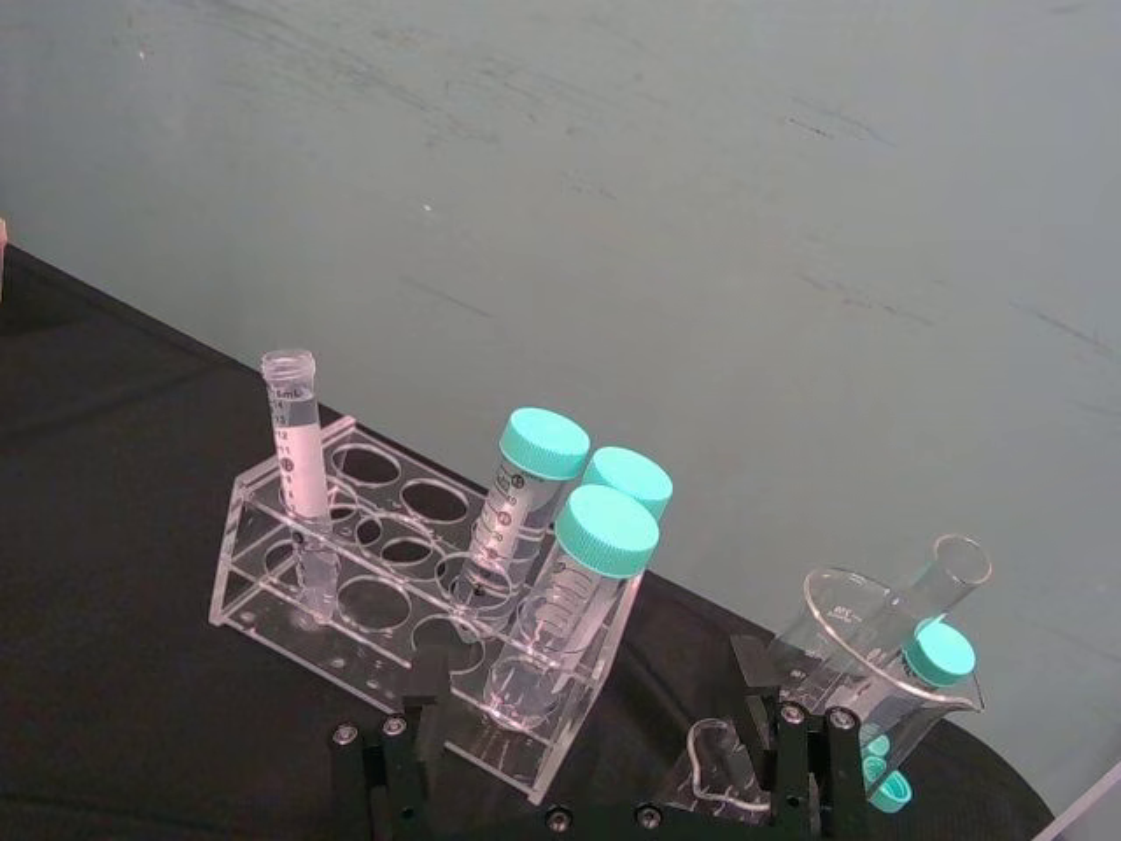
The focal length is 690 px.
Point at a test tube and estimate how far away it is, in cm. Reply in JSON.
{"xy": [286, 368], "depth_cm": 24.5}
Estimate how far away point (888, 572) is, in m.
0.75
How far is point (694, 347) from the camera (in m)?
0.73
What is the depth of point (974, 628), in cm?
73.9
